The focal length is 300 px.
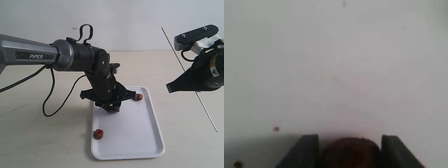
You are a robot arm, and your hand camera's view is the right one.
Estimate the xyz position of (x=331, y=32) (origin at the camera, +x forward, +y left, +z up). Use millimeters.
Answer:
(118, 2, 20)

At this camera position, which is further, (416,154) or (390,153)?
(416,154)

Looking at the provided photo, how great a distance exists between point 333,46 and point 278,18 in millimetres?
24

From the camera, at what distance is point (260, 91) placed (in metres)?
0.12

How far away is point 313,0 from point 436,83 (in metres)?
0.06

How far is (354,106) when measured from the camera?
12.5cm

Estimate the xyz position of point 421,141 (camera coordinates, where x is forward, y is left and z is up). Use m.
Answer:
(0.131, -0.037, -0.025)

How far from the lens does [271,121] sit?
12.1 cm

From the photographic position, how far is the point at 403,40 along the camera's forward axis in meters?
0.12

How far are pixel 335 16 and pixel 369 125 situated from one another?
0.154 ft

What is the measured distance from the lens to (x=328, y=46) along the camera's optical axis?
0.12 metres

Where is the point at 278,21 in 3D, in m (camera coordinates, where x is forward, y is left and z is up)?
(0.115, 0.022, 0.024)

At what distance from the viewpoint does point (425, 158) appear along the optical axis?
133mm

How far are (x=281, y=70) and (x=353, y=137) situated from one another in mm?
41

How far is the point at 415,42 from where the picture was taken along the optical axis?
0.12 metres

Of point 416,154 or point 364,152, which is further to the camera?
point 416,154

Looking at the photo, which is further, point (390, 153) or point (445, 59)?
point (445, 59)

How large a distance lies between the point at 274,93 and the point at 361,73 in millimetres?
36

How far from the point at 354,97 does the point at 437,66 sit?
38 mm

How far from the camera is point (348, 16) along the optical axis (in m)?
0.12

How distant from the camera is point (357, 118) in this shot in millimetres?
126
